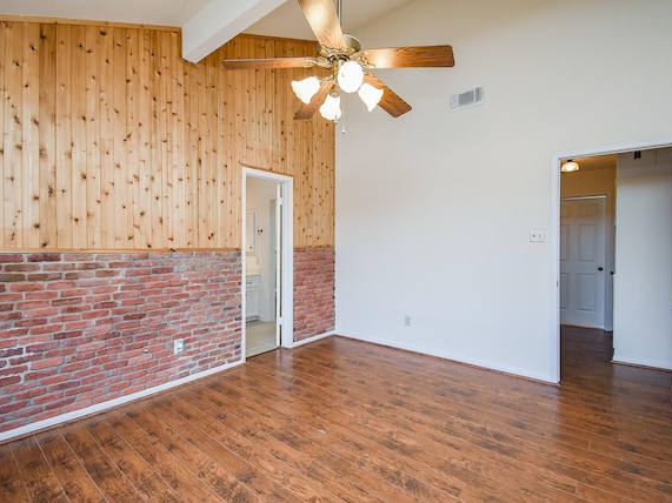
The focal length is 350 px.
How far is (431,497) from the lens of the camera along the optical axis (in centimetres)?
182

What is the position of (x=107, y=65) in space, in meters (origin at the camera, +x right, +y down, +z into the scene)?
(-1.86, -1.52, 2.84)

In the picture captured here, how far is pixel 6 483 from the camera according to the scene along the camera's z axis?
6.49ft

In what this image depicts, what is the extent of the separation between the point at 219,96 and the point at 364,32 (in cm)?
236

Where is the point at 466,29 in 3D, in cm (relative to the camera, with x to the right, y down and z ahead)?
(141, -239, 370)

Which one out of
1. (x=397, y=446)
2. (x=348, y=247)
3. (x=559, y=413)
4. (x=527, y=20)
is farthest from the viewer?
(x=348, y=247)

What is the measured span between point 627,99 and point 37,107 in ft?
15.2

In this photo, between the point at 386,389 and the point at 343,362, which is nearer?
the point at 386,389

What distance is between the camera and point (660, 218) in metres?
3.64

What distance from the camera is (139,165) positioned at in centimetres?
303

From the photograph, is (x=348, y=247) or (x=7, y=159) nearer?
(x=7, y=159)

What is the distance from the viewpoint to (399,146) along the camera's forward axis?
4.29 meters

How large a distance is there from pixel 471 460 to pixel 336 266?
319 centimetres

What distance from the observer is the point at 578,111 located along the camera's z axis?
10.1 ft

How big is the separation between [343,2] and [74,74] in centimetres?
288

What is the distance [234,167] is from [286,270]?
4.69 feet

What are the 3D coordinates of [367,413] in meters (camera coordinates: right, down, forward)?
(0.25, 1.28, 2.73)

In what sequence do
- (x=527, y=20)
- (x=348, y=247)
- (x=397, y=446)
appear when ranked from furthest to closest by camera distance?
1. (x=348, y=247)
2. (x=527, y=20)
3. (x=397, y=446)

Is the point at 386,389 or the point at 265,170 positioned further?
the point at 265,170

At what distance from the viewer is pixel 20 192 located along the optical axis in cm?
246

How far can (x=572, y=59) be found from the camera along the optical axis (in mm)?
3077

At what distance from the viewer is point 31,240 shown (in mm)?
2503

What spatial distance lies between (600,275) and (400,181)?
12.3 ft
